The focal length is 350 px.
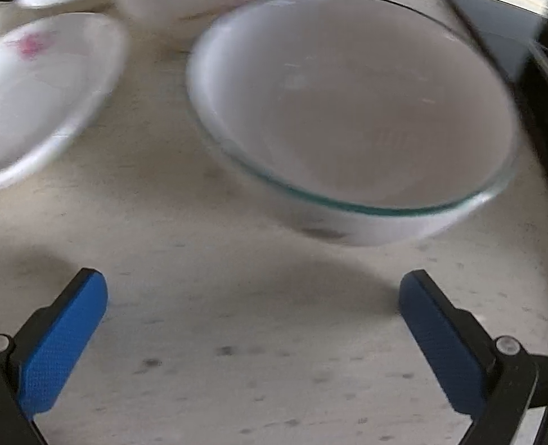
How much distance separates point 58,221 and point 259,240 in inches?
3.41

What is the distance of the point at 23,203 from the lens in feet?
0.43

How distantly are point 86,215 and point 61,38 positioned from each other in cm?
15.4

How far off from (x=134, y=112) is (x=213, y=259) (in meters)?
0.09

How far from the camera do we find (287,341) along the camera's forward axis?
0.359 feet

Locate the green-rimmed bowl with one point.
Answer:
[352, 125]

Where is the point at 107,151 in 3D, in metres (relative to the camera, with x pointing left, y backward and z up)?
(0.076, -0.144, 0.032)

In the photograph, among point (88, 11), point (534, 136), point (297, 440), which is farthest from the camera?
point (88, 11)

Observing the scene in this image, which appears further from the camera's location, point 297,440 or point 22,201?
point 22,201

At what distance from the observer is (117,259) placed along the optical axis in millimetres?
121

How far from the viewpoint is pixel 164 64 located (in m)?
0.17

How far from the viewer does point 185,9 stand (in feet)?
0.39

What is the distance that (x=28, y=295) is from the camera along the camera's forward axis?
114 millimetres

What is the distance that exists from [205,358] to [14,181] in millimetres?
120

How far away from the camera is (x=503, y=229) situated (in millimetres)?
127

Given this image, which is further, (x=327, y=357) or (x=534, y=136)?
(x=534, y=136)

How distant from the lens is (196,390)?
0.10 metres

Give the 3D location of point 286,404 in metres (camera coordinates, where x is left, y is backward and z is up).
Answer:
(-0.005, -0.101, -0.059)
